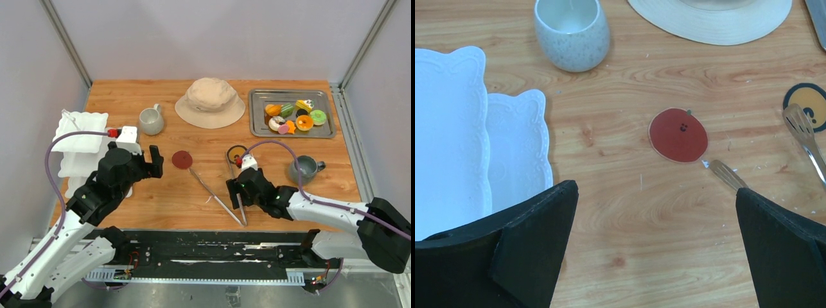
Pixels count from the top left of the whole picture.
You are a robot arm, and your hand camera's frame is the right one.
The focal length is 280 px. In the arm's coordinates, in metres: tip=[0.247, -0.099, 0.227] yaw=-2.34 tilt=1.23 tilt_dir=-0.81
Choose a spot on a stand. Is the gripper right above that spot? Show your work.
Stand: at (431, 128)
Spot straight below the gripper: (638, 229)
Gap right in the image ~ -0.246 m
Gap up in the image ~ 0.102 m
Image right, in the arm's axes = (cos(yaw), sin(yaw)) = (cos(-2.34), sin(-2.34)) = (-0.696, -0.718)
Image up, in the arm's axes = (-sin(yaw), cos(yaw)) = (0.718, -0.696)
Move = gap right * image right + gap up * image up = -0.246 * (-0.696, -0.718) + 0.102 * (0.718, -0.696) = (0.244, 0.106) m
Goal = tip + move = (0.247, -0.099) + (0.244, 0.106) = (0.491, 0.007) m
Length of the move = sqrt(0.244**2 + 0.106**2) = 0.266 m
Lined up (within 0.02 m)? 0.266 >= 0.02, so no
